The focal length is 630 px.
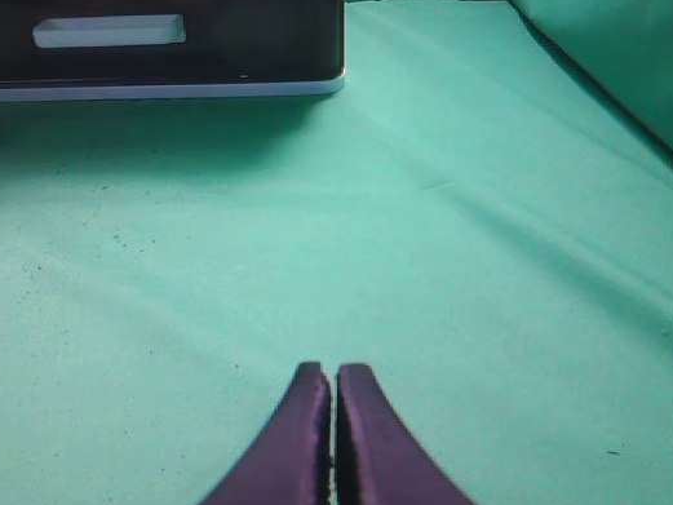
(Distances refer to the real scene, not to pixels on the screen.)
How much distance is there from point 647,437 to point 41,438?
0.808 feet

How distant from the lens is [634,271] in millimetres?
333

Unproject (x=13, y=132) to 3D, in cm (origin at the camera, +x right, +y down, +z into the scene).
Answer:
(-23.3, -8.7, 45.6)

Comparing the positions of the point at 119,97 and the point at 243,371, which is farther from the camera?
the point at 119,97

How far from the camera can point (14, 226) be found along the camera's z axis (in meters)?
0.373

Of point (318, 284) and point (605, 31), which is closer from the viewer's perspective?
point (318, 284)

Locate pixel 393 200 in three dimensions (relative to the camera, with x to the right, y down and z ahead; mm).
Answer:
(35, -32, 386)

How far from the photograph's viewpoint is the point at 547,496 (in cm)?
24.5

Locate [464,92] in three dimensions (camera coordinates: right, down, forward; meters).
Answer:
(0.101, -0.126, 0.494)

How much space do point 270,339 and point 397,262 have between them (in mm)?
83

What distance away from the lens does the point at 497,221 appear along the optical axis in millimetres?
368

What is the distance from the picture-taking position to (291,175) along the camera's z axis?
0.409 metres

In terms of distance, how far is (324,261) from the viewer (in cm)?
34.5

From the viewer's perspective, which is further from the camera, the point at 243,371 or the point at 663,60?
the point at 663,60

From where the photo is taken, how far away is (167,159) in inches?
16.77

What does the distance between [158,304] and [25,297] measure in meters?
0.070

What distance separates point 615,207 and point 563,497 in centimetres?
19.4

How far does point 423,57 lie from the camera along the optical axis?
21.45 inches

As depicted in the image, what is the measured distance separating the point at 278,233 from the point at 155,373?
11.0 centimetres

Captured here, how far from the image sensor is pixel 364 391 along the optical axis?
103 millimetres

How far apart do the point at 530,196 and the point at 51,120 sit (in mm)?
346
